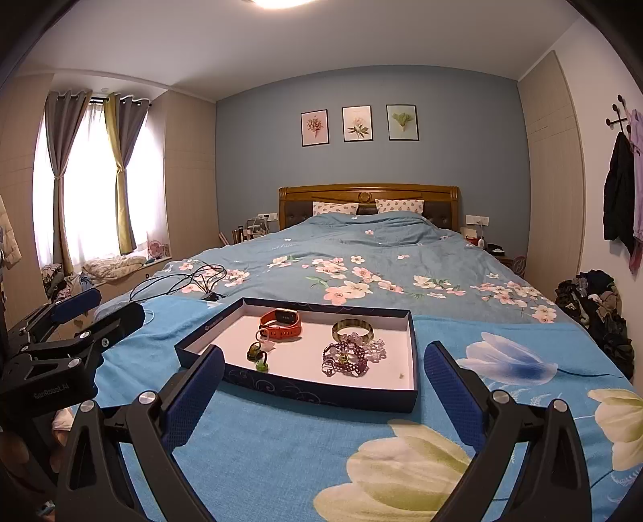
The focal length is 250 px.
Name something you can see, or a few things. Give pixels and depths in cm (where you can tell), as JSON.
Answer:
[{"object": "orange watch", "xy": [281, 321]}, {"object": "brown-green bangle", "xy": [351, 329]}, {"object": "shallow dark blue box", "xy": [200, 327], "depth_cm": 32.9}]

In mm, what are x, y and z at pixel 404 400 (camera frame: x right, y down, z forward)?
(77, 115, 204)

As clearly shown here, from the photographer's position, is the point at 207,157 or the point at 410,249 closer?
the point at 410,249

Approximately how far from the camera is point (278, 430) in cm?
19.8

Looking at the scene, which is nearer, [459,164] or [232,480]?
[232,480]

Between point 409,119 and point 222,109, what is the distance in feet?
7.46

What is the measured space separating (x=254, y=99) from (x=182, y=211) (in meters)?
1.57

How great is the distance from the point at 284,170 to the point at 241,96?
4.075ft

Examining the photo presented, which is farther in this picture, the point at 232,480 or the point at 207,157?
the point at 207,157

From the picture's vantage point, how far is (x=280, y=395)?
242mm

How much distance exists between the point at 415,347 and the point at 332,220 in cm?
189.2

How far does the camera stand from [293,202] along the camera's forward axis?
2445 millimetres

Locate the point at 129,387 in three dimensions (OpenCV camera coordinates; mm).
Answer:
(-248, 140, 220)

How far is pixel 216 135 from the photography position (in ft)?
8.40

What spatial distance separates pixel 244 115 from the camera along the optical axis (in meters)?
2.38

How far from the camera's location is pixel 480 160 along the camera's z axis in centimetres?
182.5

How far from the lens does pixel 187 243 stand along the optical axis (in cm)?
244.6

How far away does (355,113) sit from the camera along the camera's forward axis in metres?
2.06
